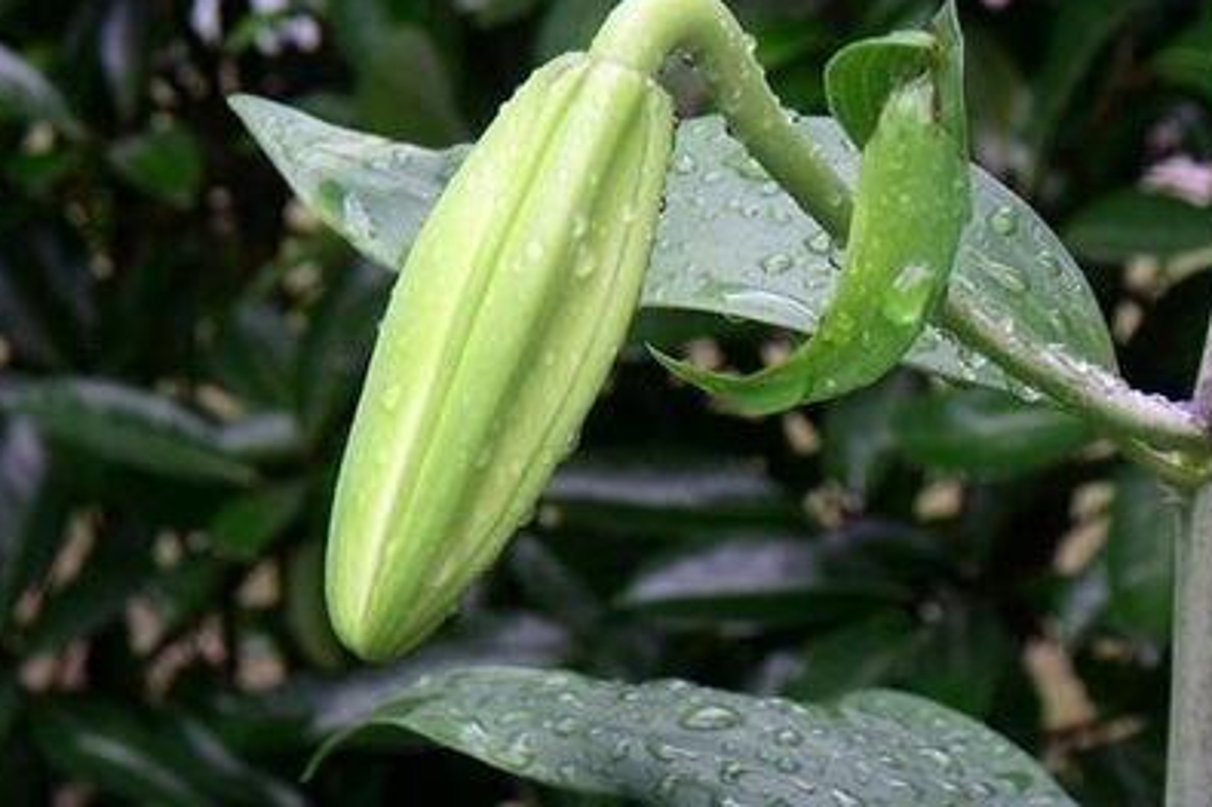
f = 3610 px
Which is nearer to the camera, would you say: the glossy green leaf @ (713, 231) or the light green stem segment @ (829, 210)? The light green stem segment.
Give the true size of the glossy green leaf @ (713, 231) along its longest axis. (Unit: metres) 0.119 metres.
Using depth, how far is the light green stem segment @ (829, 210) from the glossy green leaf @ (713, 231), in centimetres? 8.1 centimetres.
